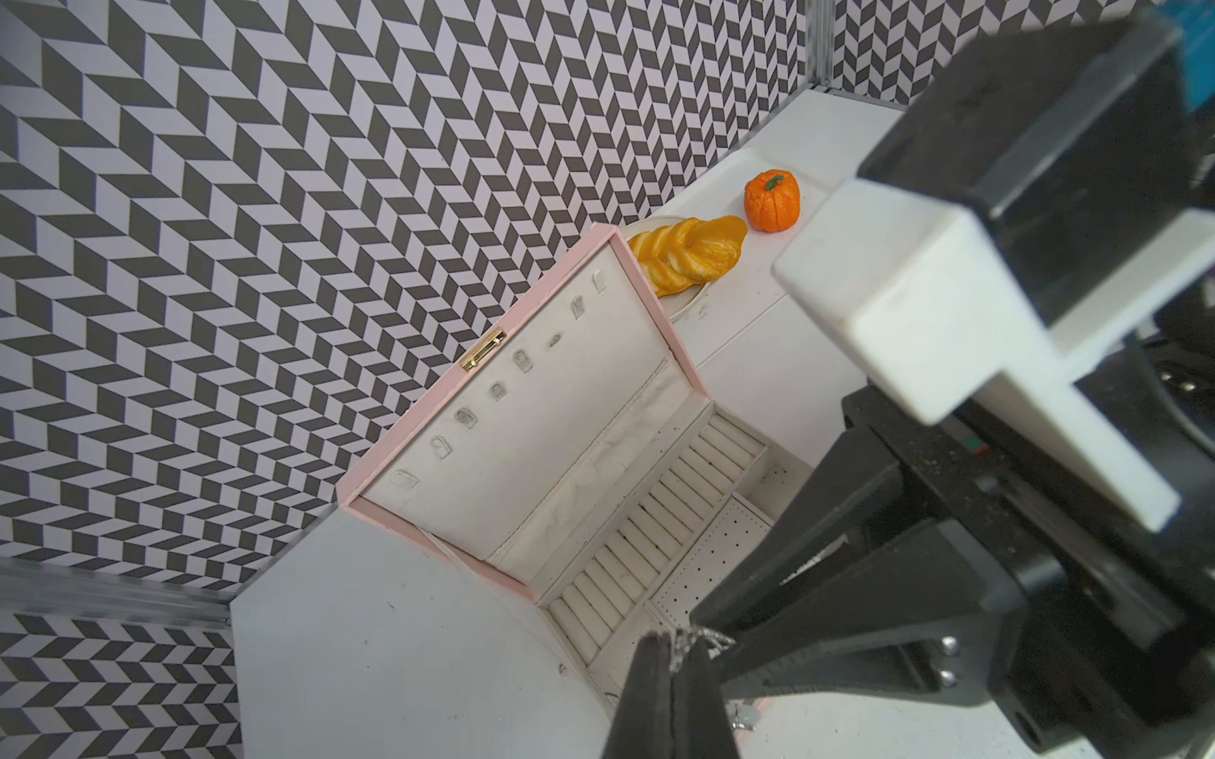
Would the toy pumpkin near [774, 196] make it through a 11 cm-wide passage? Yes
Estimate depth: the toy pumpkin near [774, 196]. 53.6 cm
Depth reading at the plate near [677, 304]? 55.9 cm
